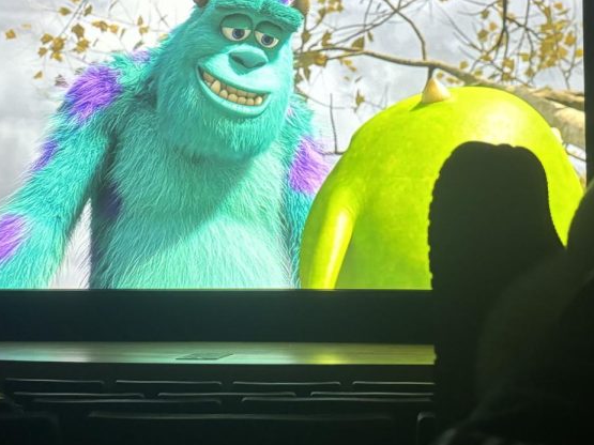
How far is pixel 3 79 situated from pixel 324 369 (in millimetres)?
2833

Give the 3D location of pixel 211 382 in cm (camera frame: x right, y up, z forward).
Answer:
(-28, -53, 299)

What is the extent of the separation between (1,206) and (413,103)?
93.6 inches

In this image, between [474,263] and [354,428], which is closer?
[474,263]

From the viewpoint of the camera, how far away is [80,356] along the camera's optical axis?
3.93 m

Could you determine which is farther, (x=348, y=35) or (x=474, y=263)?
(x=348, y=35)

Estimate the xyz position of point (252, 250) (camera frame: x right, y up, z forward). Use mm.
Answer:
(-236, -149, 4728)

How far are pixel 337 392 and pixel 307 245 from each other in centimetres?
210

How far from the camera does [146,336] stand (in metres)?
4.97

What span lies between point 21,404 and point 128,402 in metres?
0.65

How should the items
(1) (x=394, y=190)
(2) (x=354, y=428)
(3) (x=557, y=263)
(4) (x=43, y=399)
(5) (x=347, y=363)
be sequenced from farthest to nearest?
(1) (x=394, y=190)
(5) (x=347, y=363)
(4) (x=43, y=399)
(2) (x=354, y=428)
(3) (x=557, y=263)

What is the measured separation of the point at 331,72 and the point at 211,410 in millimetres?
3158

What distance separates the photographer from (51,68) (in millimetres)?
5059

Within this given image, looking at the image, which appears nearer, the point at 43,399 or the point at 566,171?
the point at 43,399

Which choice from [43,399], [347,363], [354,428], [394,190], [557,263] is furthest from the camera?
[394,190]

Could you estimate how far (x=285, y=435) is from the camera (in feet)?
5.18

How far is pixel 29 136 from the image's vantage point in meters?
5.05

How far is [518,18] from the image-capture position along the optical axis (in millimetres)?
4571

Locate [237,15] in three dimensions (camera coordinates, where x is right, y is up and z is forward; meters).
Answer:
(-0.32, 1.13, 4.81)

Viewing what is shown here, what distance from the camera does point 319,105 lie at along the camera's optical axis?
15.4ft

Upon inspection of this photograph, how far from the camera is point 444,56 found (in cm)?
458

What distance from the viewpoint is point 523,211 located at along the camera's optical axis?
2.64 feet

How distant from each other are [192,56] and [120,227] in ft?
3.31
